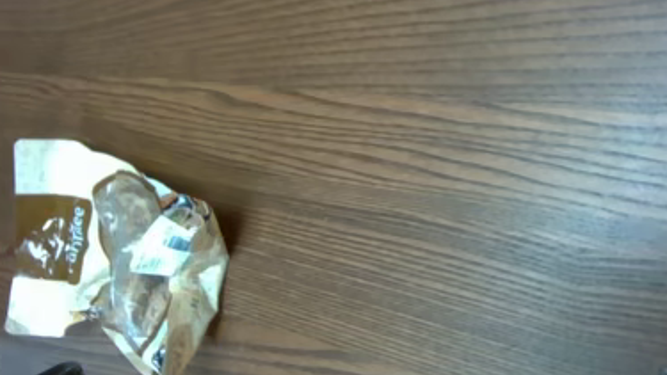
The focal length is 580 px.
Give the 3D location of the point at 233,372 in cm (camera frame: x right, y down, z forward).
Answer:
(-7.0, 13.1, 41.3)

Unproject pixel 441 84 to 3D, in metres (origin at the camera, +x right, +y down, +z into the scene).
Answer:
(0.065, -0.062, 0.342)

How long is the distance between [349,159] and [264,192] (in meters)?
0.071

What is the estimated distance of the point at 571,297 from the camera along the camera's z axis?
29.9cm

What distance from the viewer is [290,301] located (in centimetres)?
39.1

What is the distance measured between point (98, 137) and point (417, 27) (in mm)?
295

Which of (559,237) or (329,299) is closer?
(559,237)

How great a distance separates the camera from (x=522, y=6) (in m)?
0.319

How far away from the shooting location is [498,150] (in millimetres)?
322

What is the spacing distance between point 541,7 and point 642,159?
0.100 metres

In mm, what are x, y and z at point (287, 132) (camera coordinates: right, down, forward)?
(-31, -38, 398)

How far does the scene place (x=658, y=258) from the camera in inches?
10.96

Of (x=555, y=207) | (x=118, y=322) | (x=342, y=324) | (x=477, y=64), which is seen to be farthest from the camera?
(x=118, y=322)

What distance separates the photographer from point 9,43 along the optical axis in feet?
1.880

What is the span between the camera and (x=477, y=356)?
324 mm

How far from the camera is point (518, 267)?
31.4 cm

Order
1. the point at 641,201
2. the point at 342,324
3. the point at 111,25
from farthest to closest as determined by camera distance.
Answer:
1. the point at 111,25
2. the point at 342,324
3. the point at 641,201

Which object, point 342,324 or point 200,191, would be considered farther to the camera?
point 200,191

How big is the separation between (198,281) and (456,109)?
209 millimetres

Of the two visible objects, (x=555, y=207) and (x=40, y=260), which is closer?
(x=555, y=207)

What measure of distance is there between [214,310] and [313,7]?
0.222 m

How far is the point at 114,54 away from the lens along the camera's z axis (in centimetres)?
49.3

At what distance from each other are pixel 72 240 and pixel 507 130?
0.334m
